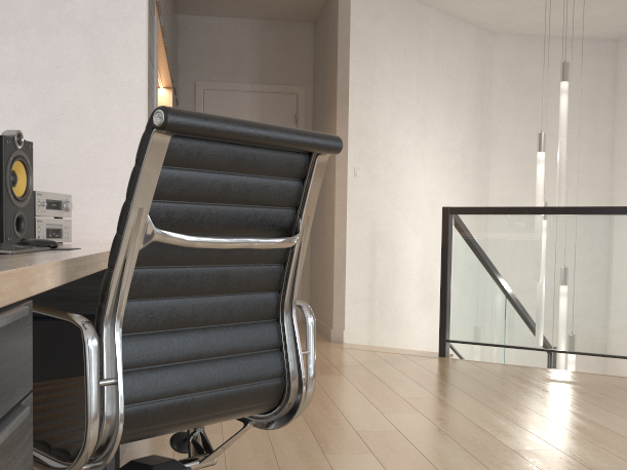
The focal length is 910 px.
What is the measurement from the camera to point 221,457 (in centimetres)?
323

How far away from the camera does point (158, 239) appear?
58.9 inches

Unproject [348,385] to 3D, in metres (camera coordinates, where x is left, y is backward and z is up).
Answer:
(-0.19, -4.82, -0.80)

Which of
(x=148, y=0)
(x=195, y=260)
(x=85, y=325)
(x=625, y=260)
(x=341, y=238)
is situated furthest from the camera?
(x=341, y=238)

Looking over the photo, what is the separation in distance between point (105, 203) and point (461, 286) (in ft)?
9.76

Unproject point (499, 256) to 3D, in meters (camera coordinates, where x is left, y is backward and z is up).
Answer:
(-1.19, -5.78, -0.13)

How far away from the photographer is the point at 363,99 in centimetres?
689

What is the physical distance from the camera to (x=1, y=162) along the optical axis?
278 centimetres

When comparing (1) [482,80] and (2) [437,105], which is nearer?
(2) [437,105]

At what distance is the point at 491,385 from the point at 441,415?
3.04 ft

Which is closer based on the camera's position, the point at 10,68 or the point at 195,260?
the point at 195,260

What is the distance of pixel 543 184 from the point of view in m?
6.76

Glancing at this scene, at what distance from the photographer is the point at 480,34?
27.3 ft

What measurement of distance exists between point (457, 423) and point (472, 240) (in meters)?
2.23

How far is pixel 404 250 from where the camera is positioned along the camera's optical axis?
291 inches

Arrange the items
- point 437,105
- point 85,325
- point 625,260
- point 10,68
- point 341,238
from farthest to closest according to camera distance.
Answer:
point 437,105 > point 341,238 > point 625,260 > point 10,68 > point 85,325

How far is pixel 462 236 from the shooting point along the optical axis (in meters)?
5.95

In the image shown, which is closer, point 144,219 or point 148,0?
point 144,219

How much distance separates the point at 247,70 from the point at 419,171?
187 centimetres

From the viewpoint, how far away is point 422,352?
20.5 ft

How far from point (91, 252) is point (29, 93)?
68.2 inches

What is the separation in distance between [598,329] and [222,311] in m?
4.13

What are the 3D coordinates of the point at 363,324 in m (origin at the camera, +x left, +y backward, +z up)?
(-0.39, -6.94, -0.69)
